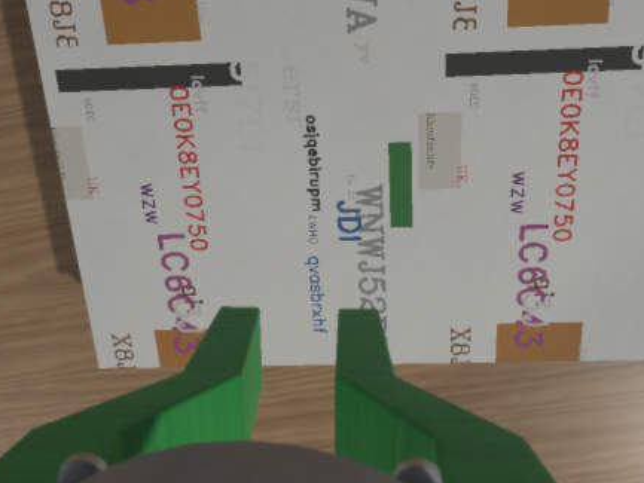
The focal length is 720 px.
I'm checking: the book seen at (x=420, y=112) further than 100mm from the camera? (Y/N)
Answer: Y.
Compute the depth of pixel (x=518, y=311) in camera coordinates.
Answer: 247mm.
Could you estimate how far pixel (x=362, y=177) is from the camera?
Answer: 232mm.
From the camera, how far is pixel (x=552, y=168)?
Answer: 226mm.
